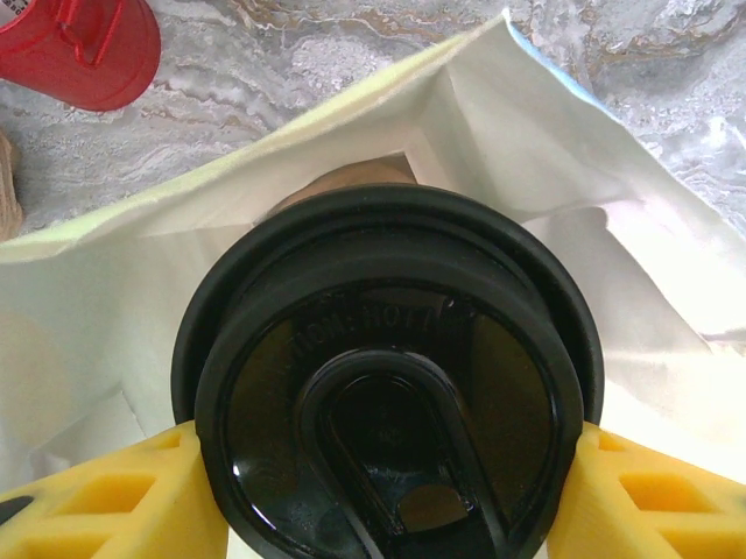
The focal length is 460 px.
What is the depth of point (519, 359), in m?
0.077
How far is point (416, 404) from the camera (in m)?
0.080
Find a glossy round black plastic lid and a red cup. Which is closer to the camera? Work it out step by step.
Glossy round black plastic lid: pixel (392, 381), depth ≈ 7.9 cm
Red cup: pixel (89, 52), depth ≈ 24.9 cm
Depths: 7.9 < 24.9
Answer: glossy round black plastic lid
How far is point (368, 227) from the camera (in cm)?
8.3
